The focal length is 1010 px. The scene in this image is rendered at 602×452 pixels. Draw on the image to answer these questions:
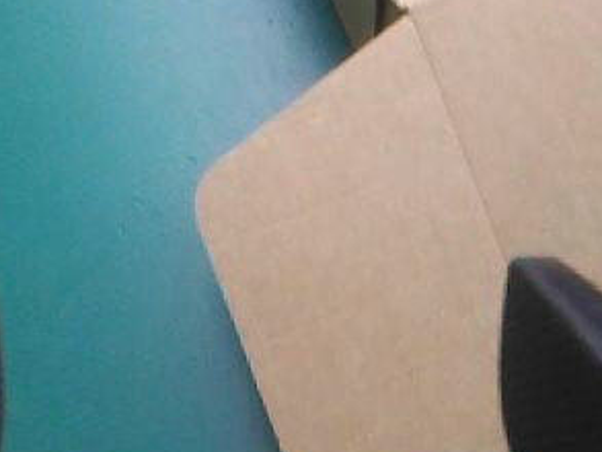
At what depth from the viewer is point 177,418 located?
41.6 centimetres

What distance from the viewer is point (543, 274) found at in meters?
0.114

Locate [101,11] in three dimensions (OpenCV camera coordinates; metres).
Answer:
(-0.092, -0.098, 0.455)

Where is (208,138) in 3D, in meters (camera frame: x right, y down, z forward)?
(-0.040, -0.038, 0.440)

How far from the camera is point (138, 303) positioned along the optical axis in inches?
16.77

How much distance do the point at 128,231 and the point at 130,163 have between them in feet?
0.098

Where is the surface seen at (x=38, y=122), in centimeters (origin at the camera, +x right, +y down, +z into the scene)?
(-11.7, -4.5, 44.4)

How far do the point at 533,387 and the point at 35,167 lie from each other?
0.359 meters

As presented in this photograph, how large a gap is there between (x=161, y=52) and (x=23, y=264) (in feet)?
0.361

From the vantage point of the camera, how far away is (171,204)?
434mm

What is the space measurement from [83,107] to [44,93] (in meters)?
0.020

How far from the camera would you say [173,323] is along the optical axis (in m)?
0.424

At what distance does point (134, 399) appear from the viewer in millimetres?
418

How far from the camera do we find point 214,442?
41.4 cm

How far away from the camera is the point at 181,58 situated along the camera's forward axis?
1.475 ft

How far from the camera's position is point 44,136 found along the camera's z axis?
17.44 inches
